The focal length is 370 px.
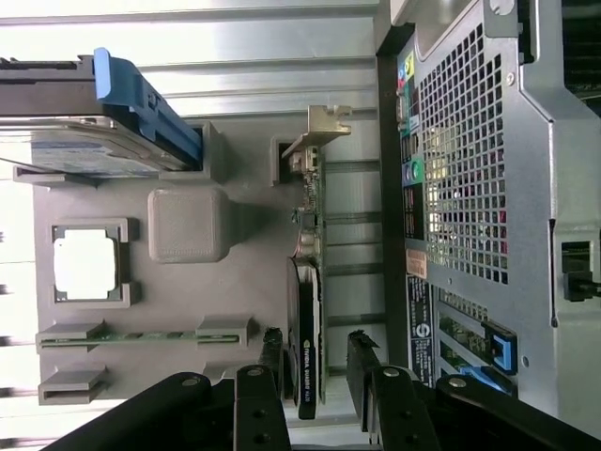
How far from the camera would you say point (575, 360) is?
0.120m

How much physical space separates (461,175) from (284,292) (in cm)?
15.7

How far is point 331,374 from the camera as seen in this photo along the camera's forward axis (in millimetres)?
291

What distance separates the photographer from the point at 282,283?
0.931ft

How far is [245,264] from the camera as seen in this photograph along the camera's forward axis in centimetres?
28.3

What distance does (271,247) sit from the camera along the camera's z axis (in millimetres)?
283

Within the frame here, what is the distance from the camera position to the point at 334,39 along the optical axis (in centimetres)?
28.2

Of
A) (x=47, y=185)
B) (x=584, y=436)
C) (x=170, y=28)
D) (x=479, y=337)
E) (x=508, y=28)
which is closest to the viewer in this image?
(x=584, y=436)

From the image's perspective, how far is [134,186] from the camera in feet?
0.903

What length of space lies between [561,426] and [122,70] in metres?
0.157

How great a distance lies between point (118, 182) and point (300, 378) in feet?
0.629

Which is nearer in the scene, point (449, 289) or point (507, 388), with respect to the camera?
point (507, 388)

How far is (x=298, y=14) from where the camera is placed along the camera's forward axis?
281 mm

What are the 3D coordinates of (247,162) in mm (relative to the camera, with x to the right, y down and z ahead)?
(-40, -51, 281)

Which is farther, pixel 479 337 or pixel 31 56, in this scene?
pixel 31 56

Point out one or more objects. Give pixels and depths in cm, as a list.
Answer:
- black cooler [302,324]: 20.6 cm

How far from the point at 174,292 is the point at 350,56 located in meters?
0.225

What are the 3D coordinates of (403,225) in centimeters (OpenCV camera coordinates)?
(7.5, -0.3, 26.9)
